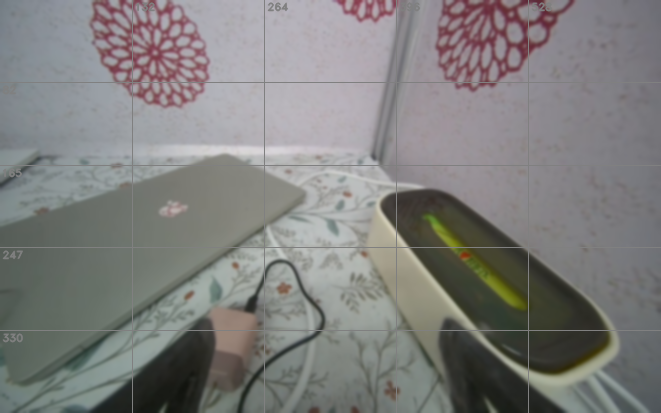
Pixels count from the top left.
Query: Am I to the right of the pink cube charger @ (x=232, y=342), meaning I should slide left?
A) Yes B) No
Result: A) Yes
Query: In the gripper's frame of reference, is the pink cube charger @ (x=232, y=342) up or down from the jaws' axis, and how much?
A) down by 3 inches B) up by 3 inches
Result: A) down by 3 inches
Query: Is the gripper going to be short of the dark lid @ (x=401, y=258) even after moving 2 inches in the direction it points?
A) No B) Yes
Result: B) Yes
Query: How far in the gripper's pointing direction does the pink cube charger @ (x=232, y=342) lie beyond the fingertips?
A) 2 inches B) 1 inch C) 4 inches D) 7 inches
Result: A) 2 inches
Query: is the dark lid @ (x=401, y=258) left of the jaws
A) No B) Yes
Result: A) No
